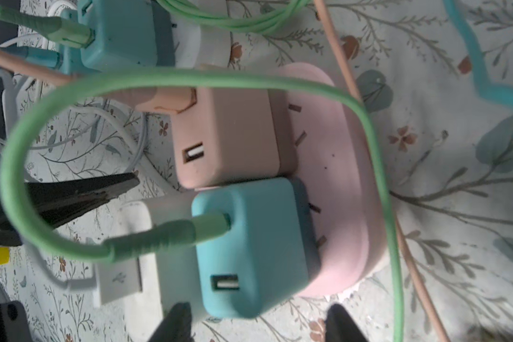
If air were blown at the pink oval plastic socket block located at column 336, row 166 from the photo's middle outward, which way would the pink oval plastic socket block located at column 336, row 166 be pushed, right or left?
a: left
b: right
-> b: right
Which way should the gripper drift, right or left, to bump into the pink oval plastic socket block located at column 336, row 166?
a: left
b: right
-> b: right
